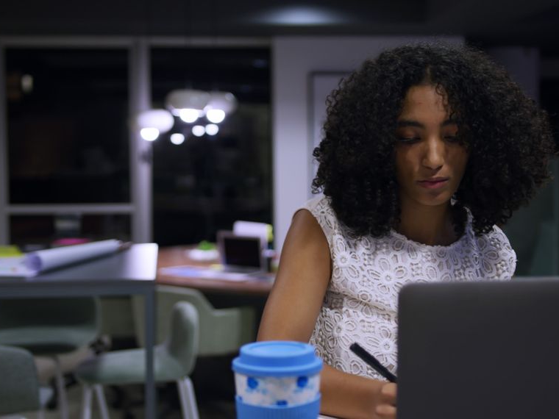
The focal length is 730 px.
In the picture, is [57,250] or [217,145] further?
[217,145]

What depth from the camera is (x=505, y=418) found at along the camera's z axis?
67cm

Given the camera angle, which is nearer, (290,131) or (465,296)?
(465,296)

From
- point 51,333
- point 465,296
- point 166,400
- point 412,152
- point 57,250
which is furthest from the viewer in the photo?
point 166,400

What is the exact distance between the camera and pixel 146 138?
13.9 feet

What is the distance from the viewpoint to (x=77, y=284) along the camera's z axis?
1.53m

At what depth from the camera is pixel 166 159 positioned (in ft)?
21.1

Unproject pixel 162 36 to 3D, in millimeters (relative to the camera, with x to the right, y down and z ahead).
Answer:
(-957, -1424, 6044)

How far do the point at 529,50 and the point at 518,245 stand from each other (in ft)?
10.9

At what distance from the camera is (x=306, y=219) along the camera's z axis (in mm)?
1111

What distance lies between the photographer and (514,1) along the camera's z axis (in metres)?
4.60

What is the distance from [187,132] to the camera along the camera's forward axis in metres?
5.21

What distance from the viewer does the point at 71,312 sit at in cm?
318

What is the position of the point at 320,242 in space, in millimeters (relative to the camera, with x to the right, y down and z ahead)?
(61, 49, 1089)

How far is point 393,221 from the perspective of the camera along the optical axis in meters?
1.14

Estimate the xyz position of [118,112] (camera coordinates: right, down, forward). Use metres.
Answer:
(-1.39, -0.84, 6.37)

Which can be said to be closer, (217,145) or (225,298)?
(225,298)

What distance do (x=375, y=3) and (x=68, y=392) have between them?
135 inches

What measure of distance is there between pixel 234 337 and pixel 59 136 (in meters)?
3.73

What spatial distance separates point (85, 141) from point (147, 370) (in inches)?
203

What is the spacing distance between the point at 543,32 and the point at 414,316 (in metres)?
5.64

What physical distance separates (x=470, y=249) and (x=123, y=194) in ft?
17.8

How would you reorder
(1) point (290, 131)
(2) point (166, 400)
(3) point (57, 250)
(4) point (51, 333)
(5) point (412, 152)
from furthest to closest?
(1) point (290, 131) → (2) point (166, 400) → (4) point (51, 333) → (3) point (57, 250) → (5) point (412, 152)
